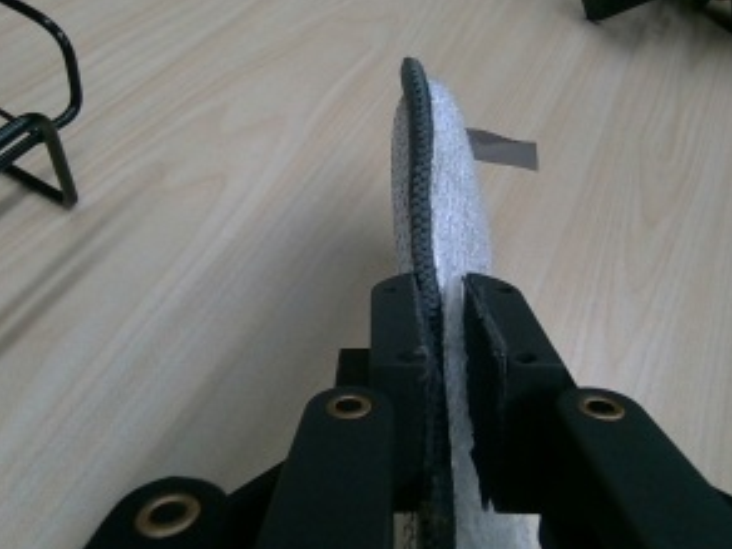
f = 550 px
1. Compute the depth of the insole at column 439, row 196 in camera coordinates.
I'd estimate 12.1 cm.
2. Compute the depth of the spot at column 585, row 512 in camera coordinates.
I'd estimate 5.9 cm.
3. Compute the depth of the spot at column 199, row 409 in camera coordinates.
I'd estimate 16.7 cm.
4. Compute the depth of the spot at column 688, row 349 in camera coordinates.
I'd estimate 22.0 cm.
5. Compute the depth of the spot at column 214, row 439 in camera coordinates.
I'd estimate 16.4 cm.
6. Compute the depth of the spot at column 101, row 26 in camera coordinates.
I'd estimate 24.4 cm.
